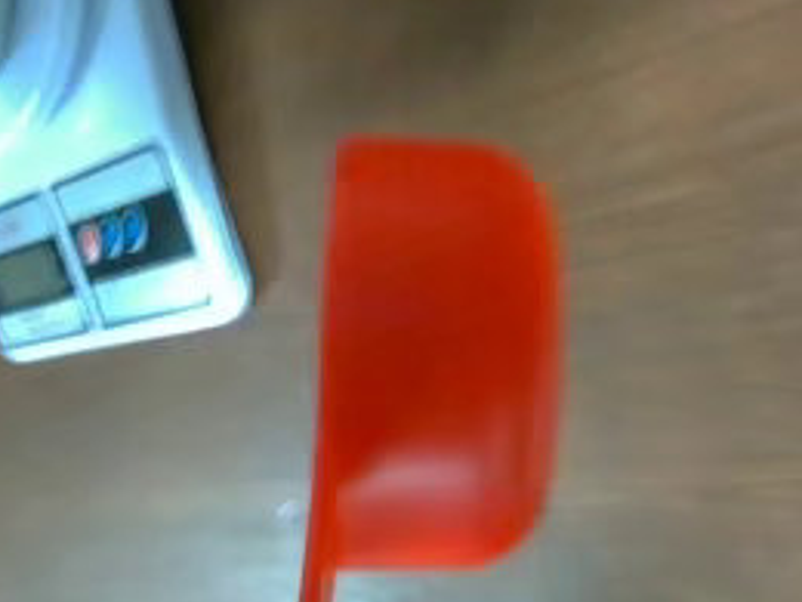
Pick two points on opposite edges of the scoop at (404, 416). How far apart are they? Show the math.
Real span ≈ 2.7 cm
Endpoints: (319, 410), (553, 429)
Apparent span = sqrt((553 - 319)^2 + (429 - 410)^2) = 235 px
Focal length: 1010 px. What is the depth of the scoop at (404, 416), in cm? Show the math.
Depth = focal length * real span / apparent span = 1010 * 2.7 / 235 = 11.6 cm
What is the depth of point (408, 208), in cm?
11.2
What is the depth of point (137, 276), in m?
0.355
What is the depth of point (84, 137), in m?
0.346
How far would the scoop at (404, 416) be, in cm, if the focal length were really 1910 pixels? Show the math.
Depth = focal length * real span / apparent span = 1910 * 2.7 / 235 = 21.9 cm
